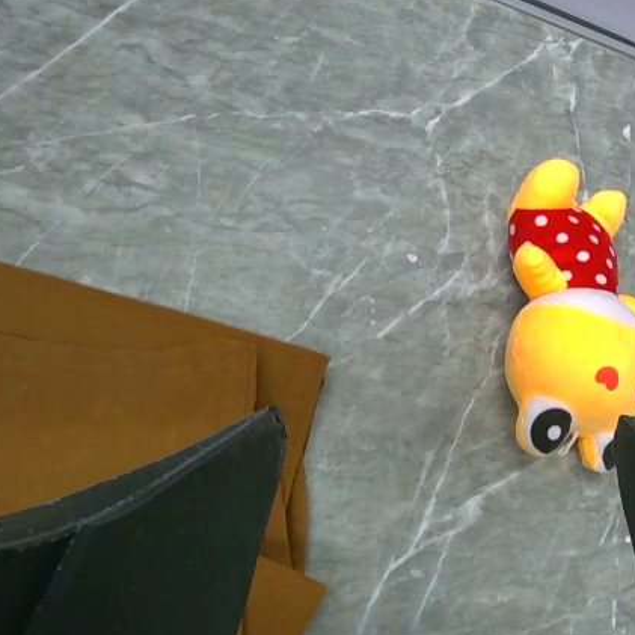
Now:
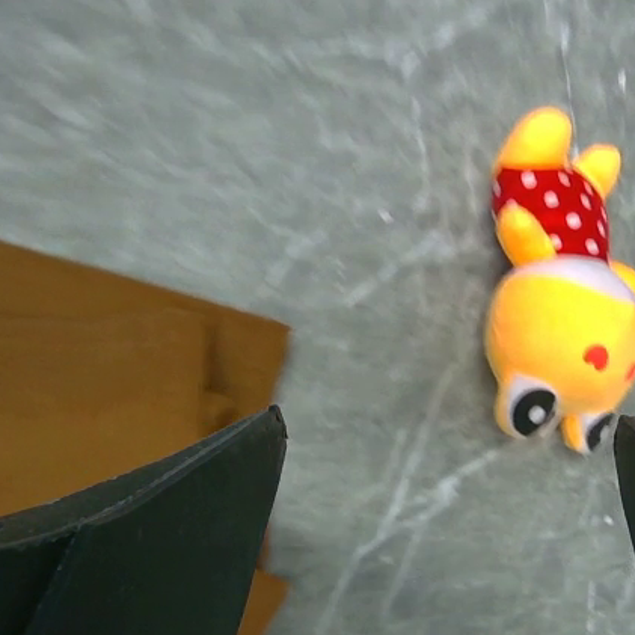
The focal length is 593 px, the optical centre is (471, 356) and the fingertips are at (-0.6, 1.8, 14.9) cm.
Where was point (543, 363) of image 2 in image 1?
[558, 384]
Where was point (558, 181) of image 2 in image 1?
[568, 221]
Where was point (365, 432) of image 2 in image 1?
[396, 453]
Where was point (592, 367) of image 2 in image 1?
[603, 387]
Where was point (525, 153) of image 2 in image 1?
[537, 197]
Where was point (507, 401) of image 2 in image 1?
[526, 422]
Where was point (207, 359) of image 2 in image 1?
[256, 384]
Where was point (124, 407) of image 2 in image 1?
[186, 423]
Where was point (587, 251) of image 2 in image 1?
[597, 283]
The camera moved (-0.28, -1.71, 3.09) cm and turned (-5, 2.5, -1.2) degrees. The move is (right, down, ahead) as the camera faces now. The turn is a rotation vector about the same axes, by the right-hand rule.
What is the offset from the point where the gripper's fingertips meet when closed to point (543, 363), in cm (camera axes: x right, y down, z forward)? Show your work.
Same point in image 1: (558, 384)
Lens distortion: small
Without the rotation = (558, 384) rotated by (5, -2.5, 1.2) degrees = (532, 334)
Parallax in y = 334 - 363 = -29 px
Pixels from centre = 334 - 356 = -22 px
Depth = (focal length * move down - pixels from centre * move ahead) / parallax = (593 * (-1.71) - (-22) * 3.09) / (-29) = (-1014.03 - (-67.98)) / (-29) = -946.05 / (-29) = 32.6 cm
Right of the camera = (x - centre x) * depth / focal length = (543 - 471) * 32.6 / 593 = 4.0 cm
Down from the camera = (y - centre y) * depth / focal length = (363 - 356) * 32.6 / 593 = 0.4 cm
From the fingertips = (right, down, depth) - fingertips = (4.0, 0.4, 32.6) - (-0.6, 1.8, 14.9) = (4.6, -1.4, 17.7) cm
Would the fingertips close on that exact spot? no
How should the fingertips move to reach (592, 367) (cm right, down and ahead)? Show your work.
Same point in image 1: (603, 387)
Lens distortion: small
Without the rotation = (603, 387) rotated by (5, -2.5, 1.2) degrees = (576, 338)
Parallax in y = 338 - 367 = -29 px
Pixels from centre = 338 - 356 = -18 px
Depth = (focal length * move down - pixels from centre * move ahead) / parallax = (593 * (-1.71) - (-18) * 3.09) / (-29) = (-1014.03 - (-55.62)) / (-29) = -958.41 / (-29) = 33.0 cm
Right of the camera = (x - centre x) * depth / focal length = (592 - 471) * 33.0 / 593 = 6.7 cm
Down from the camera = (y - centre y) * depth / focal length = (367 - 356) * 33.0 / 593 = 0.6 cm
From the fingertips = (right, down, depth) - fingertips = (6.7, 0.6, 33.0) - (-0.6, 1.8, 14.9) = (7.3, -1.2, 18.1) cm
Would the fingertips close on that exact spot? no
